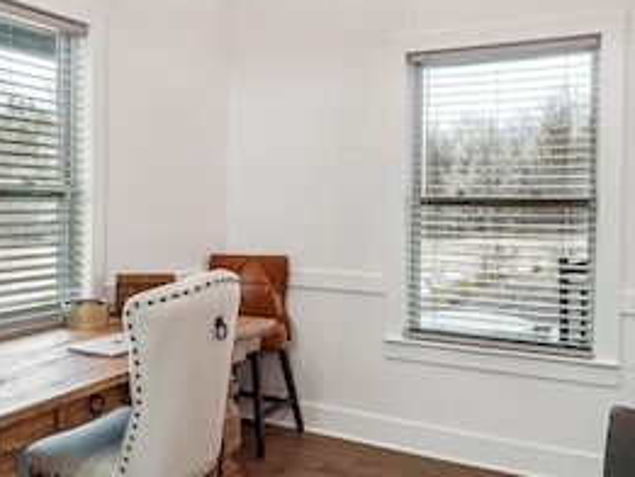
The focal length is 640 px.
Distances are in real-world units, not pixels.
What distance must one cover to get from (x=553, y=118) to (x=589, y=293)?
851 millimetres

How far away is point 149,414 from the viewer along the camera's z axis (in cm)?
197

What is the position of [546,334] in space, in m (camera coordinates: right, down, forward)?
(1.08, 0.45, 3.39)

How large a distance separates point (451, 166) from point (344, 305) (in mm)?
962

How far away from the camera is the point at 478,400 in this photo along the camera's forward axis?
136 inches

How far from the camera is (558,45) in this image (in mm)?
3212

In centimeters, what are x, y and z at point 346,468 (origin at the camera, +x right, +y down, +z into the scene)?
(11, 111, 331)

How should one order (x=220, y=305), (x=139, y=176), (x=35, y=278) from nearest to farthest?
(x=220, y=305), (x=35, y=278), (x=139, y=176)

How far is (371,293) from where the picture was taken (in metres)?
3.64

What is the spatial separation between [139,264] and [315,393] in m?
1.29

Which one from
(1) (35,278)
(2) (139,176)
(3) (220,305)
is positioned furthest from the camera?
(2) (139,176)

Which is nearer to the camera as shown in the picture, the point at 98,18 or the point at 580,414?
the point at 98,18

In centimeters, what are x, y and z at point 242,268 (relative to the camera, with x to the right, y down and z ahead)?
(-46, 16, 372)

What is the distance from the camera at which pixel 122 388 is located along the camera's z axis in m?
2.10

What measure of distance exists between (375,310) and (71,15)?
2.19 meters

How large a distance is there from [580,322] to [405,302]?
82 centimetres

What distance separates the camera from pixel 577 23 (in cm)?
312

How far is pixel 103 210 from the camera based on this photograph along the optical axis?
9.52ft

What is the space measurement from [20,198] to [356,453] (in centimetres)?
214

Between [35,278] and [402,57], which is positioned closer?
[35,278]

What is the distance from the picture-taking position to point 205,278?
80.8 inches

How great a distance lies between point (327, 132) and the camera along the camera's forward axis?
367 cm

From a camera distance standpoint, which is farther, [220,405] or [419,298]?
[419,298]
